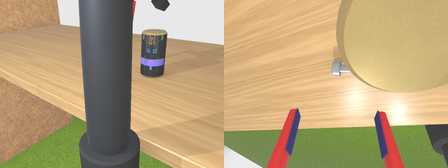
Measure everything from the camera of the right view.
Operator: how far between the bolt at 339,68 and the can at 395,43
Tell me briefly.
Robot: The distance is about 139 millimetres.
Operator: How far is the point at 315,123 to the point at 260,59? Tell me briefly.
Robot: Straight line: 201 millimetres.
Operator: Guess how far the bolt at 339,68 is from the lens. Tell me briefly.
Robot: Approximately 193 millimetres.
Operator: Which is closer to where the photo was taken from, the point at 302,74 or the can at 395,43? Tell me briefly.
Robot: Should be the can at 395,43.
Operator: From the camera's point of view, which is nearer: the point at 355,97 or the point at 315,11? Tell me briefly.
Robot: The point at 315,11 is closest.
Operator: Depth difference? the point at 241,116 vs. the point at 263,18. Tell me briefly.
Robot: 208 millimetres, approximately.
